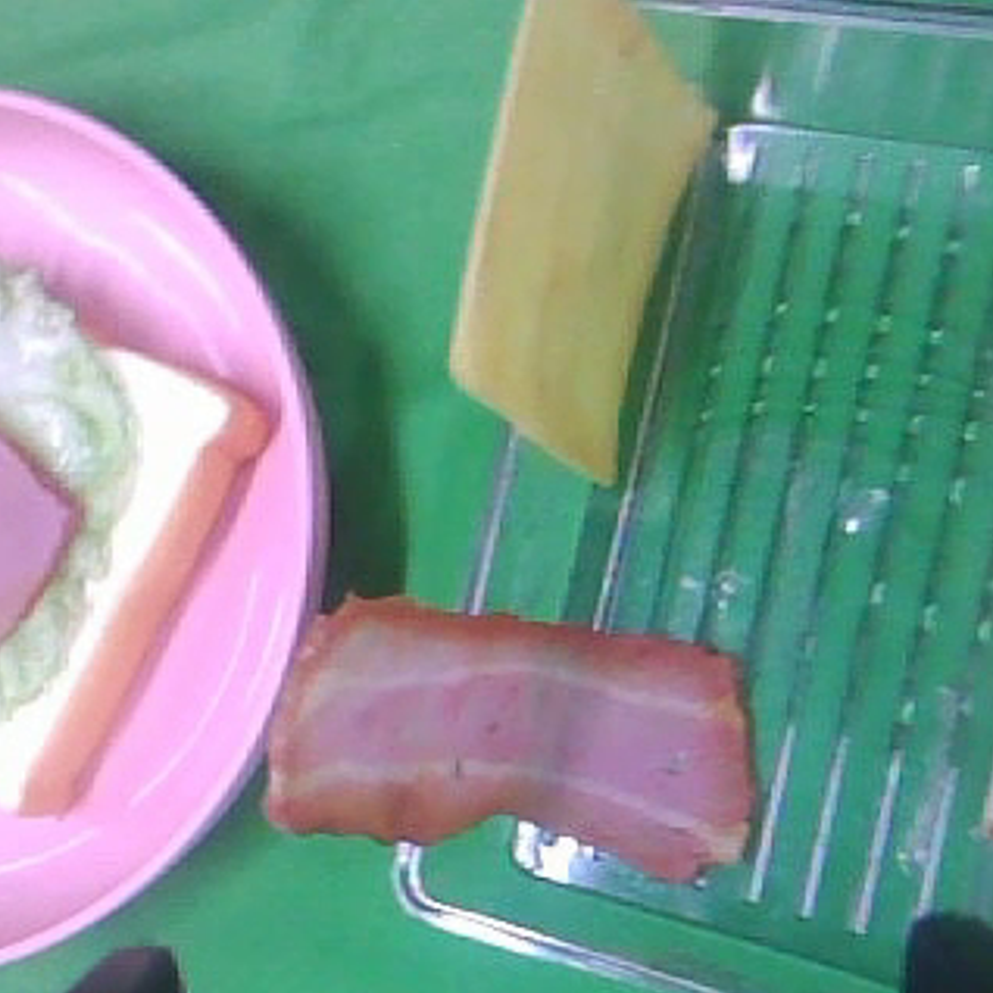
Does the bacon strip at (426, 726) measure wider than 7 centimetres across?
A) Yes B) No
B)
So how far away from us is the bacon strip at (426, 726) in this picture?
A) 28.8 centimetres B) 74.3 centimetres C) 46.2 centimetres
A)
